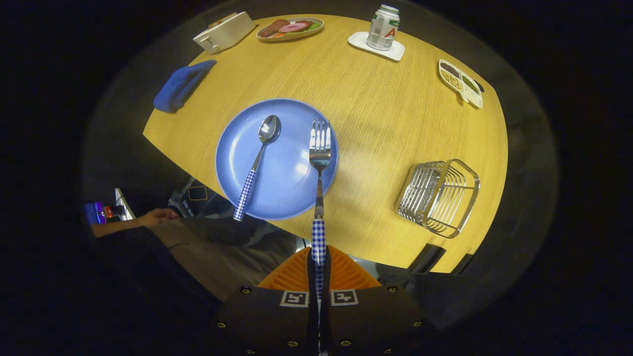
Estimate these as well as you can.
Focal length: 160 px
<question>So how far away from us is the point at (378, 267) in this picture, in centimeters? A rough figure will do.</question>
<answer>That's 108 centimeters.</answer>
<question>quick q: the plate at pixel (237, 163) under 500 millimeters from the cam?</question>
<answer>yes</answer>
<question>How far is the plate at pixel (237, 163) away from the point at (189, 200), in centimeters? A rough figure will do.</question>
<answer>Best guess: 84 centimeters.</answer>
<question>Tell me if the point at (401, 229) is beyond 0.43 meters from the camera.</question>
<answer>no</answer>
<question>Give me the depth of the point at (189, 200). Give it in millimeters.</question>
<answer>Depth: 750 millimeters.</answer>
